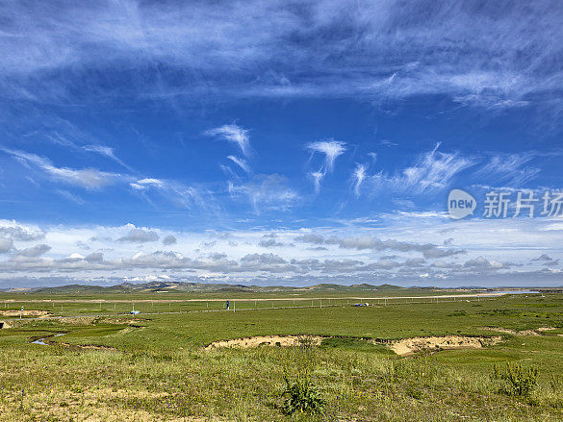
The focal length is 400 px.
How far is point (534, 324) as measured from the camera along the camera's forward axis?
59048 millimetres

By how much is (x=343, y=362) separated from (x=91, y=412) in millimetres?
15950

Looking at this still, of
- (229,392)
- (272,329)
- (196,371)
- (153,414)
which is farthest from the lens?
(272,329)

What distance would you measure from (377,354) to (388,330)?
53.2 feet

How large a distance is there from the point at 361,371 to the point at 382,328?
3080 cm

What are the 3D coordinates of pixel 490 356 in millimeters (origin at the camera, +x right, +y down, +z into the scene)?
(16797, 11801, 32296)

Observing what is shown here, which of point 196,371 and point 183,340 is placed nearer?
point 196,371

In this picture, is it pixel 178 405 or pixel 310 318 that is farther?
pixel 310 318

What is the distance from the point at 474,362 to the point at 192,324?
39.2 m

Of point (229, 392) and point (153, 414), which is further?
point (229, 392)

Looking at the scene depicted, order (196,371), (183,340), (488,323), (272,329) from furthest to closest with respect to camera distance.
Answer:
1. (488,323)
2. (272,329)
3. (183,340)
4. (196,371)

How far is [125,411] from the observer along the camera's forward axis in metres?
15.3

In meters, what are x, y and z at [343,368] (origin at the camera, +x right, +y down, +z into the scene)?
(3.75, 9.72, 24.38)

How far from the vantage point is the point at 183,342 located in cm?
3818

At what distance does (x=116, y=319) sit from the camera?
71.8 meters

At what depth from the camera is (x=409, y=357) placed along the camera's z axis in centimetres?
3263

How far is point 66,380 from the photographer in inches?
784

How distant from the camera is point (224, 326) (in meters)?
54.1

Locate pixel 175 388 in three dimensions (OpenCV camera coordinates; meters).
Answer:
(-5.09, 8.60, 19.05)

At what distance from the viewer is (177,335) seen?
4357 cm

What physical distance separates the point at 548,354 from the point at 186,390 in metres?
28.7

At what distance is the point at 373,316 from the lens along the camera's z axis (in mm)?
74659

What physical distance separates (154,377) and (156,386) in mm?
2299
